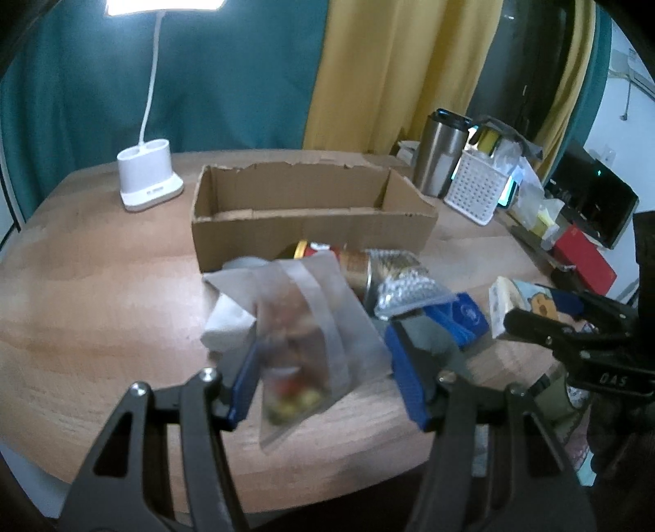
- proximity winner pixel (329, 477) vs pixel (399, 254): pixel (329, 477)
- direct distance pixel (399, 254)–pixel (461, 172): 27cm
- distance pixel (435, 154) to pixel (281, 221): 35cm
- distance from camera to pixel (281, 221): 20cm
- pixel (435, 154) z-depth: 40cm
- Euclidean distance pixel (329, 477) to pixel (280, 315): 13cm
